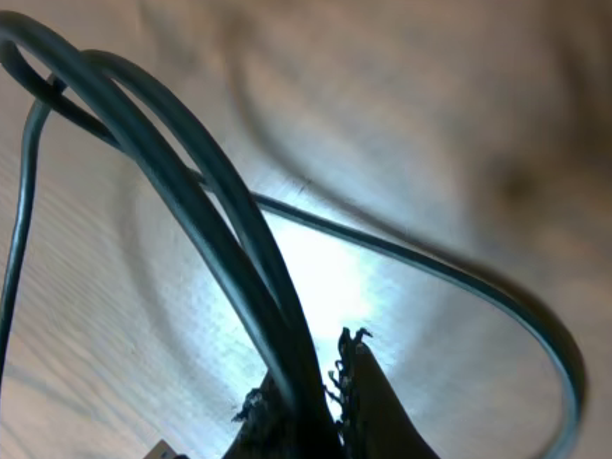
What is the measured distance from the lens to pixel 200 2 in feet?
0.48

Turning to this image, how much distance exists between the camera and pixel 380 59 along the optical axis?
13.1 centimetres

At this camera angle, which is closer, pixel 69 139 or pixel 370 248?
pixel 370 248

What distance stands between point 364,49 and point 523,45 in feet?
0.14

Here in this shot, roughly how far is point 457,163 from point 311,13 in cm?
6.2

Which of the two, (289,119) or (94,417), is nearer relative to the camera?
(289,119)

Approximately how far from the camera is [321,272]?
0.16m

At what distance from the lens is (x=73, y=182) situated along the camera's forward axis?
7.51 inches

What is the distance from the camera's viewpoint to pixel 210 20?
14.7 centimetres

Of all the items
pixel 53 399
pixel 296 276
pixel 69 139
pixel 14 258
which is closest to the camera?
pixel 296 276

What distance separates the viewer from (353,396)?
7.4cm

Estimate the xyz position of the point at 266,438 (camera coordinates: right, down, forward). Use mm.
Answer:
(-5, 29, 62)

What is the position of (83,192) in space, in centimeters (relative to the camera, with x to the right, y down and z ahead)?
(-9.3, -1.6, 19.0)

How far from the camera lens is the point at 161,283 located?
187 millimetres

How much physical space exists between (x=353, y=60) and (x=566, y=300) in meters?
0.09

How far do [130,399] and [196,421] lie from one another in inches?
1.46

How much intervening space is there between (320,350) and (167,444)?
10.2cm

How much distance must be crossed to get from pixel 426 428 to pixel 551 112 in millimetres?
111

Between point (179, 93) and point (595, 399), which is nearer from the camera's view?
point (595, 399)

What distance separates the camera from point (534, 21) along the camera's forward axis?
0.374 ft

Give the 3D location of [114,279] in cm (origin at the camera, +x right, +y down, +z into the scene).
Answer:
(-8.3, 2.1, 19.7)

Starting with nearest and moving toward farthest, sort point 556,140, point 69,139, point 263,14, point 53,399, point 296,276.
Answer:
point 556,140
point 263,14
point 296,276
point 69,139
point 53,399

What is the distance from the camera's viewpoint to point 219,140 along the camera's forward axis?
15.8cm
